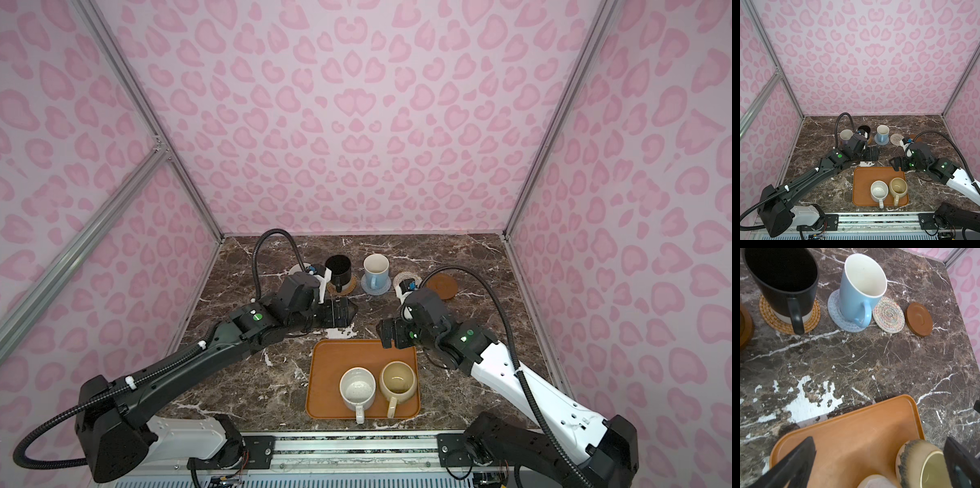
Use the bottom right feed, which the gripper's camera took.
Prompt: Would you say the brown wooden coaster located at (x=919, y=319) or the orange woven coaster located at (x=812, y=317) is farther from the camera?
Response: The brown wooden coaster

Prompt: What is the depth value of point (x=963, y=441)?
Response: 37.7 centimeters

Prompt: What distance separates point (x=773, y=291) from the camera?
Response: 19.2 centimeters

